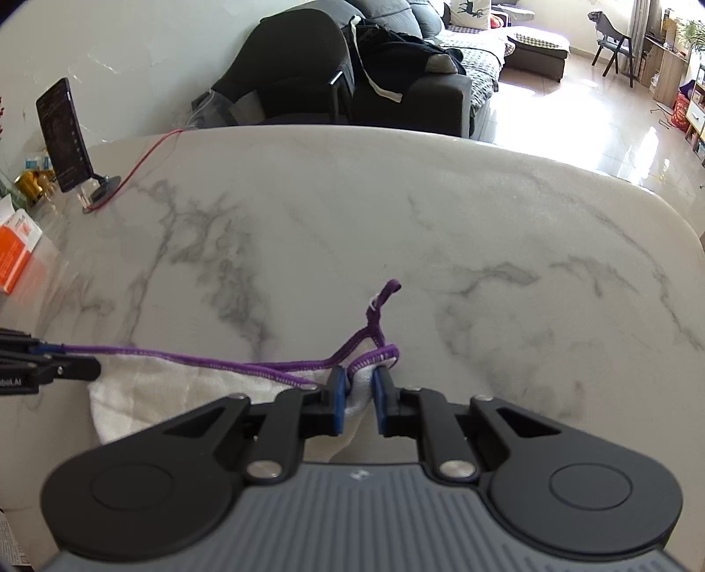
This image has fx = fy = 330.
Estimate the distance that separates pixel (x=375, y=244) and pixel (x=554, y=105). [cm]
I get 248.0 cm.
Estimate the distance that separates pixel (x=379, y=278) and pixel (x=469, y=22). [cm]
I get 295.4 cm.
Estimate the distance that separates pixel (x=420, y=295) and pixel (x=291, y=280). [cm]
I get 8.7 cm.
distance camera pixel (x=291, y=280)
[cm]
Maybe 22.2 cm.
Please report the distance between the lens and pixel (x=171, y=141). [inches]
Its depth is about 16.7 in.
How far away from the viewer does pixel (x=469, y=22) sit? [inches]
75.5 in or so.
